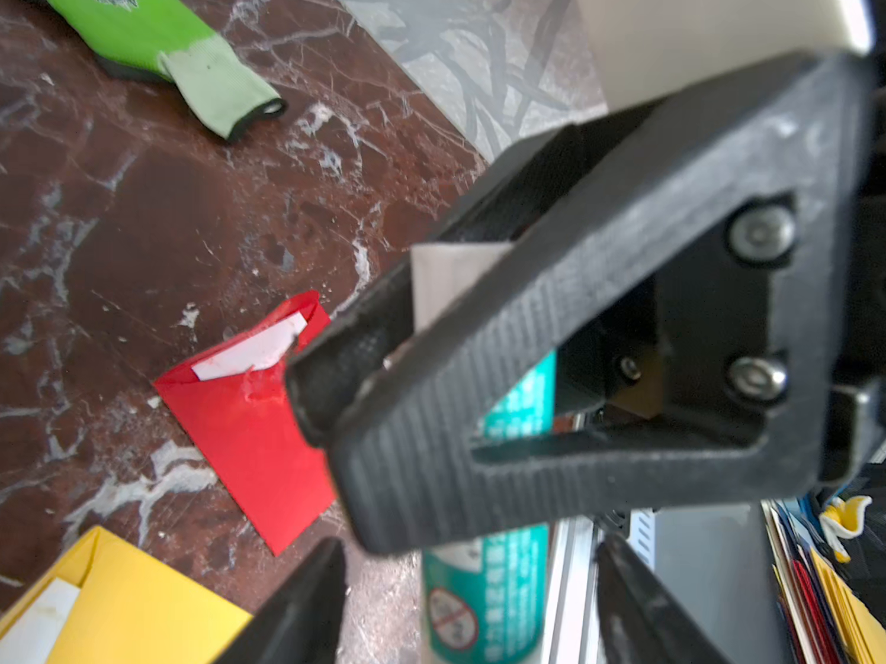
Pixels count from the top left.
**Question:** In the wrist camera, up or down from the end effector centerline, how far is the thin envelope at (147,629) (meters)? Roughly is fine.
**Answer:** 0.10 m down.

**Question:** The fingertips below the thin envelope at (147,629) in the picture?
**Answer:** No.

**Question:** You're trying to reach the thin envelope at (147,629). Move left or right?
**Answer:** Left.

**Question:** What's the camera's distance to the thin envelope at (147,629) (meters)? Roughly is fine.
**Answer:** 0.18 m.

